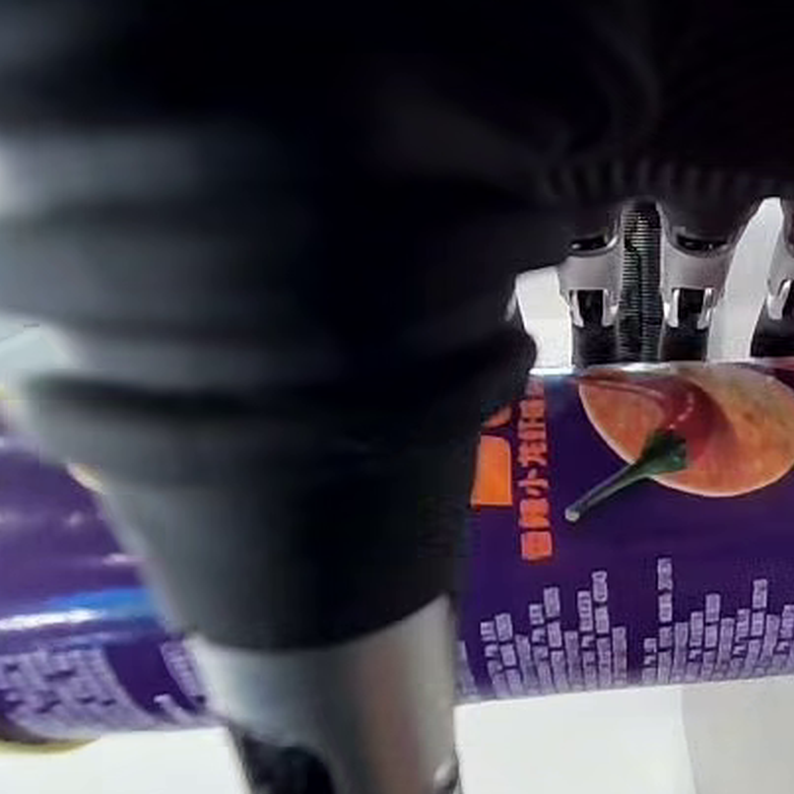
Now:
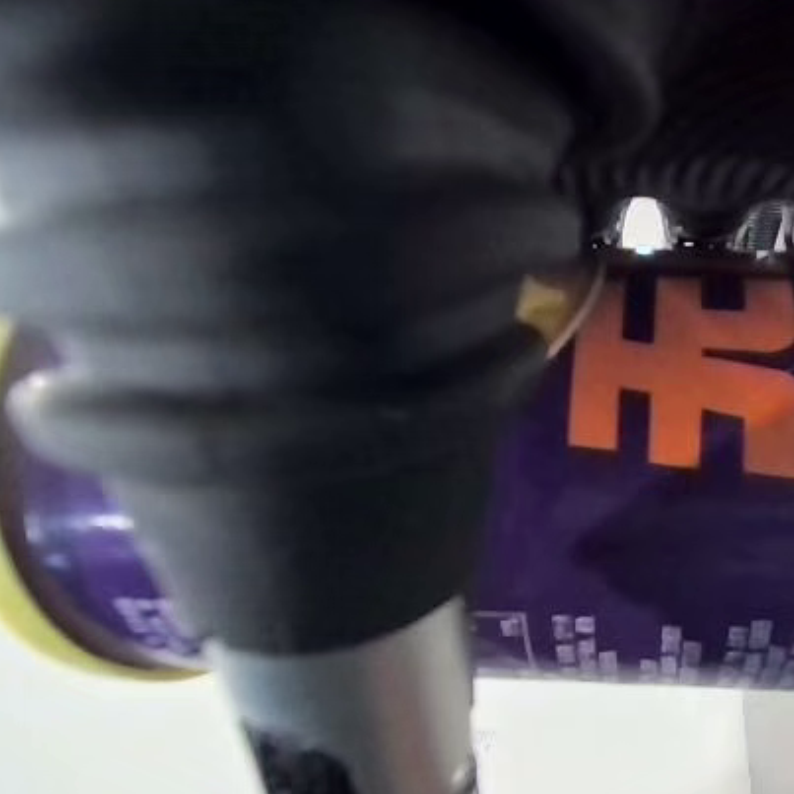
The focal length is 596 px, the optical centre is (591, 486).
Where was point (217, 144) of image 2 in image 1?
on the gripper
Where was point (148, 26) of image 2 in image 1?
on the gripper
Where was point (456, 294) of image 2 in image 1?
on the gripper
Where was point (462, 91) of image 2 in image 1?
on the gripper
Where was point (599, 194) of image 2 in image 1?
on the gripper
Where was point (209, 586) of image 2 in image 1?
on the gripper
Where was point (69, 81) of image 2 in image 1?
on the gripper
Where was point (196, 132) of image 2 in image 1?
on the gripper
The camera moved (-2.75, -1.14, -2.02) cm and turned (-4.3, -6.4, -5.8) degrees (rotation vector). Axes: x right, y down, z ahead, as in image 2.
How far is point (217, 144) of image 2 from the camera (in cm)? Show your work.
In image 1: it moves with the camera, so can't triangulate
Estimated depth: about 3.8 cm
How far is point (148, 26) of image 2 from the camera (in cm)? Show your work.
In image 1: it moves with the camera, so can't triangulate
Estimated depth: about 3.5 cm
